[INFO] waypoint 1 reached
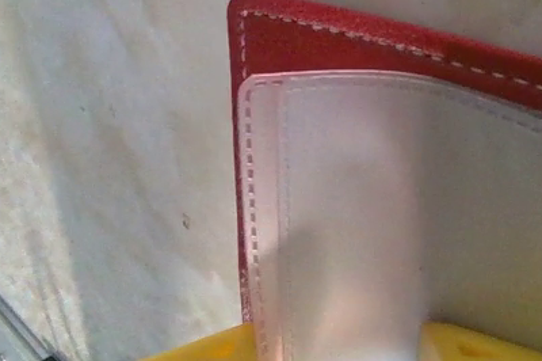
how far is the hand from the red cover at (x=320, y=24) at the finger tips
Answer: 5.5 cm.
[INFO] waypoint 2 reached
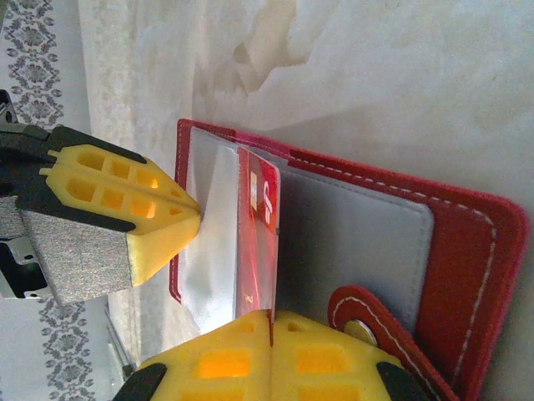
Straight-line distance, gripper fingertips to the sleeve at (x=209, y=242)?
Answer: 7.2 cm.
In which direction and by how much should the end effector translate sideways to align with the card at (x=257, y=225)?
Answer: Left 0.4 cm.
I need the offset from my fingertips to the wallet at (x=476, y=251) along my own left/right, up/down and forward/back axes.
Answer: Right 3.8 cm / up 3.8 cm / back 1.9 cm.
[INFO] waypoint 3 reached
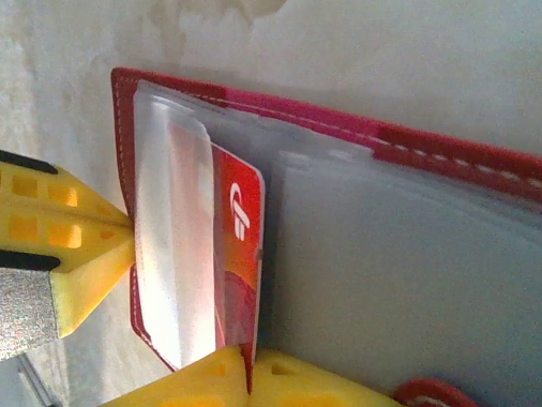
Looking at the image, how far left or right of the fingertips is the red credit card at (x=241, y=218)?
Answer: Left 0.1 cm.
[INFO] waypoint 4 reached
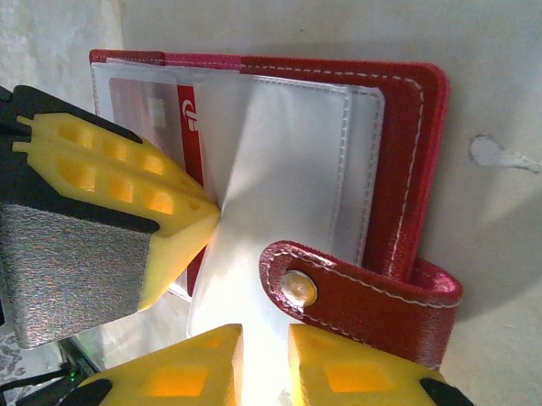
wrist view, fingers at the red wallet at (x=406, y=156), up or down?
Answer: Up.
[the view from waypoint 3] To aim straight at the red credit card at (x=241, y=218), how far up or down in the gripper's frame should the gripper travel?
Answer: Up 3.2 cm.
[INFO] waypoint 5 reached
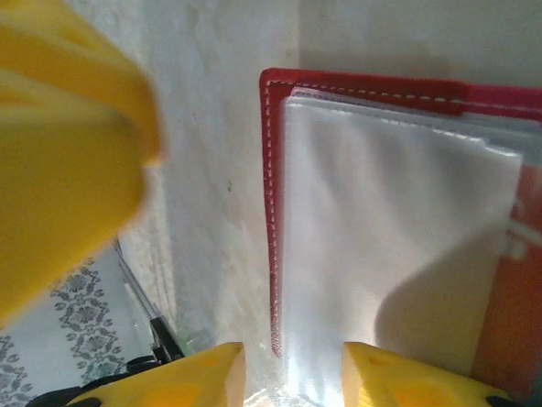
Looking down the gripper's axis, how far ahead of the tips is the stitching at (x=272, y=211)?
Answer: 4.6 cm.
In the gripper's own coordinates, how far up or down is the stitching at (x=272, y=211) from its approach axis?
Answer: Up 2.2 cm.
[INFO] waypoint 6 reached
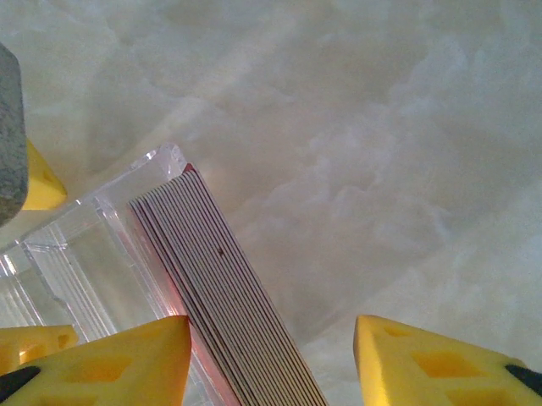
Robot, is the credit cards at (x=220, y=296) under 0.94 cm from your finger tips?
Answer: No.
